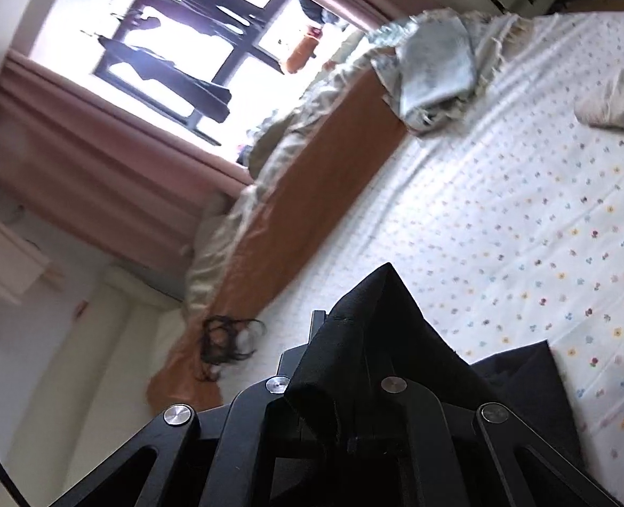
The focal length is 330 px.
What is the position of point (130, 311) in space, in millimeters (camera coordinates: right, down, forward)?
(-1022, 333, 1627)

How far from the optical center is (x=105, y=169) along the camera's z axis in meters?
1.446

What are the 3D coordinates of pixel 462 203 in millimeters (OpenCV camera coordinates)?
(206, -68, 416)

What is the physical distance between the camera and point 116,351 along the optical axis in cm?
138.2

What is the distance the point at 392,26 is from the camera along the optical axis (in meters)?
0.925

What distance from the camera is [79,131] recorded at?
1301 mm

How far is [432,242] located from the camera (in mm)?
437

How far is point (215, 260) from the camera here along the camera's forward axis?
4.071 feet

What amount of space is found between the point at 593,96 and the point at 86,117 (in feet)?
6.078

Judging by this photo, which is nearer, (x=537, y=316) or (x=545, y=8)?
(x=537, y=316)

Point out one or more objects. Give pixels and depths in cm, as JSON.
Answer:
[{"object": "garment", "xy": [513, 382], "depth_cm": 21.7}]

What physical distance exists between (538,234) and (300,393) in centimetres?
31.8

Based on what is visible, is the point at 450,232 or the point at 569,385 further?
the point at 450,232

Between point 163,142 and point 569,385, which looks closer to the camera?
point 569,385

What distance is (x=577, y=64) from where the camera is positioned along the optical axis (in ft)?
0.922

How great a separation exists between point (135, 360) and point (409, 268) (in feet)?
4.810

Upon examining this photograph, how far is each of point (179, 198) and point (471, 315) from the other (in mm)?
1598

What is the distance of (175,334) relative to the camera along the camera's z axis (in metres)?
1.486
